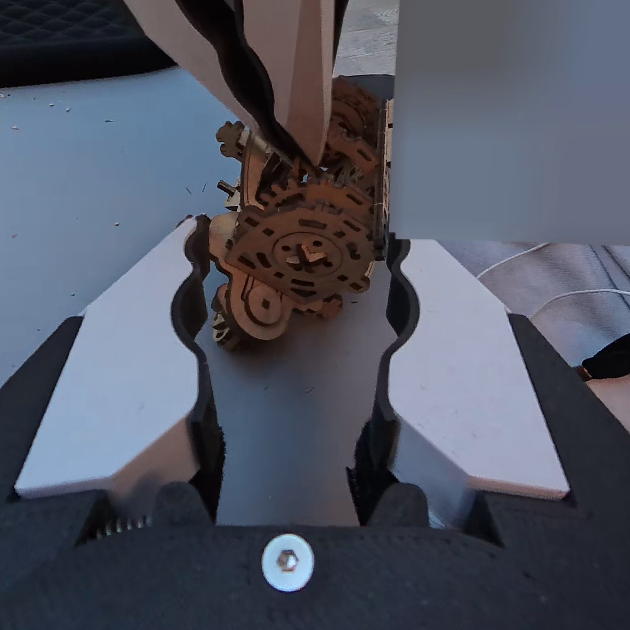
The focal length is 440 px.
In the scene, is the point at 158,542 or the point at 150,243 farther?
the point at 150,243

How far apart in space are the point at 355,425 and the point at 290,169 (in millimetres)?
100

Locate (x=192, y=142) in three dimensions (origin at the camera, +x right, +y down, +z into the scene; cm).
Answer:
(-7.1, -9.9, 23.8)

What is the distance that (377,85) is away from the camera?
11.01 inches

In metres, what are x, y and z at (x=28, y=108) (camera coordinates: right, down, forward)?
(-0.164, -0.118, 0.231)

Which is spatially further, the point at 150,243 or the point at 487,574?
the point at 150,243

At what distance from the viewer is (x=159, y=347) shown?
8.5 cm

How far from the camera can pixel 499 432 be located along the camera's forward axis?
0.237 feet

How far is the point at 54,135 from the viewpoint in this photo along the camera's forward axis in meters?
0.224

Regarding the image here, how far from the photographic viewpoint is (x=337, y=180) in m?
0.149

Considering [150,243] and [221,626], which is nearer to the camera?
[221,626]

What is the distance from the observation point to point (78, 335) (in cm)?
8.7

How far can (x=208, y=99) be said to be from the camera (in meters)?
0.258

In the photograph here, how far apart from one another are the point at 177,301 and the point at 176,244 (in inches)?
0.97

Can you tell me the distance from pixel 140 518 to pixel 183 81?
27.1 centimetres

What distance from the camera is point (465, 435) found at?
0.236 ft

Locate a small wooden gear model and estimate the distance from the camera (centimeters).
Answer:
(299,254), 14.6 centimeters

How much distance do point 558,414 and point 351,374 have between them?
0.378 ft
